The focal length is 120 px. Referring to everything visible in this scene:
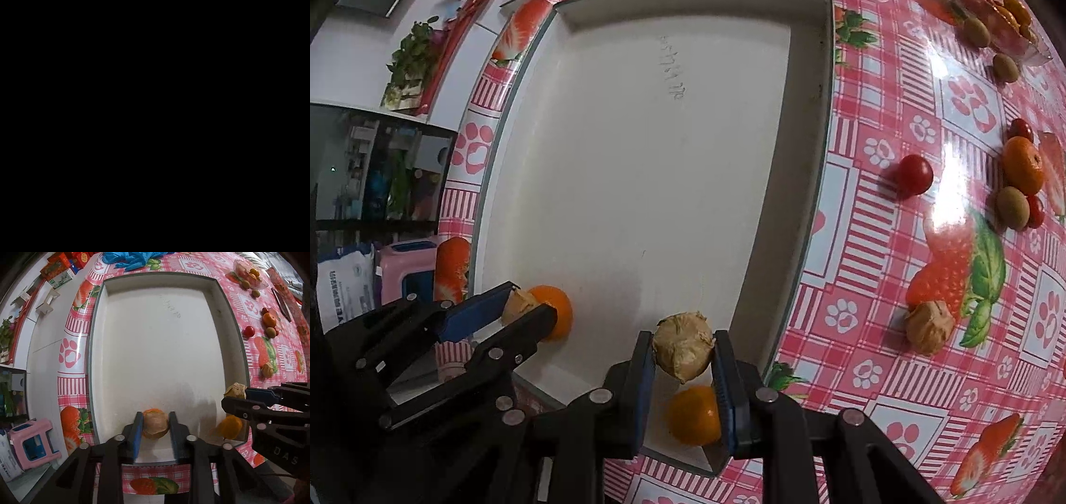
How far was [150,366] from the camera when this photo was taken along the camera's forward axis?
0.538 feet

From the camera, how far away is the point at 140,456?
5.86 inches

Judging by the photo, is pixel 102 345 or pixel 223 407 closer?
pixel 223 407

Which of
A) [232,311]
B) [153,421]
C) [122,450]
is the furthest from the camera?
[232,311]

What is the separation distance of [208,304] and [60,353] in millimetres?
257

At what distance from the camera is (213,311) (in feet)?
0.553

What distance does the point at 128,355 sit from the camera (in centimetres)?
16.5

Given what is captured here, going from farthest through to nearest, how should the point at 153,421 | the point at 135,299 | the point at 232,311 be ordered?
the point at 135,299, the point at 232,311, the point at 153,421

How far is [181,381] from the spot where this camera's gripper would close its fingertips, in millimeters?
62

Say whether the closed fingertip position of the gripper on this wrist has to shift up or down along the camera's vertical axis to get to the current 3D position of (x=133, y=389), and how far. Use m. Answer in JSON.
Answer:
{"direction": "up", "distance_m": 0.028}

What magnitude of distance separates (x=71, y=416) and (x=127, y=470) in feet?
0.411

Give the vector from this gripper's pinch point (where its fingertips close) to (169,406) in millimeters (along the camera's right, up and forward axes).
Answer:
(19, 4, 31)

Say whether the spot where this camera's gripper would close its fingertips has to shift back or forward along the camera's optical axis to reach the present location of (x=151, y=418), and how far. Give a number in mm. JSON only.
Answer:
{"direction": "back", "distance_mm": 20}

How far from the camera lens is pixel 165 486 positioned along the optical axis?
0.503ft

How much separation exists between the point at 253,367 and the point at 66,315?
1.093ft

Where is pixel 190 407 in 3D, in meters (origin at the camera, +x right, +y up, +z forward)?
(0.049, -0.033, 0.162)

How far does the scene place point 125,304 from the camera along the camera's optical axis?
0.168m

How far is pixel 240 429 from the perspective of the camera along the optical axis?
0.134 meters

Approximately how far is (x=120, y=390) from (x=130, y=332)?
8.8 cm

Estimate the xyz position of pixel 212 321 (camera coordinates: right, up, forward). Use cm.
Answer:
(9.5, 10.8, 16.8)

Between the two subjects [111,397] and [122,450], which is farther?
[111,397]

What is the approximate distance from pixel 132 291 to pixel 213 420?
0.263 meters

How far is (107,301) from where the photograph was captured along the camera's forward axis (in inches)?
6.58

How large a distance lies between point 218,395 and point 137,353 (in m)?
0.136

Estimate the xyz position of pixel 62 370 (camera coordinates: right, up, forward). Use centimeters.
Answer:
(-13.4, 1.9, 13.1)

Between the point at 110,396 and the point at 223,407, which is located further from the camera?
the point at 110,396

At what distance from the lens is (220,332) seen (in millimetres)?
167
